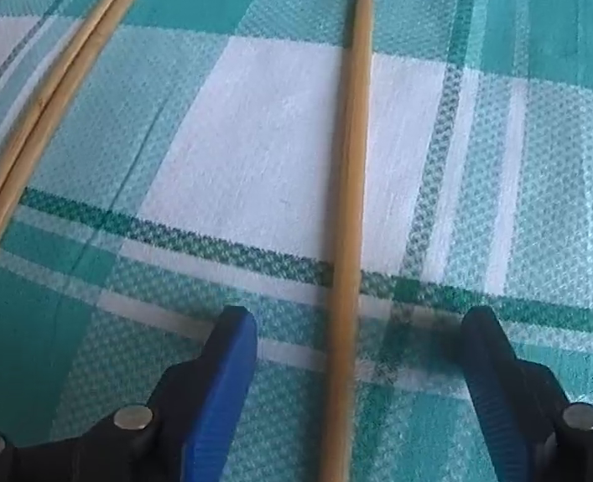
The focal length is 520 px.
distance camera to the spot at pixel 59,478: 7.0 centimeters.
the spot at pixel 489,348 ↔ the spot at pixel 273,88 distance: 10.8 centimeters.
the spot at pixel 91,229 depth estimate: 14.8 centimeters.
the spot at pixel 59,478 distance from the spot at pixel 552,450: 7.5 centimeters.
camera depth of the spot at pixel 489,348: 9.4 centimeters.
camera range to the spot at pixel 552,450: 6.6 centimeters.
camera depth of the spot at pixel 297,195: 14.5 centimeters.
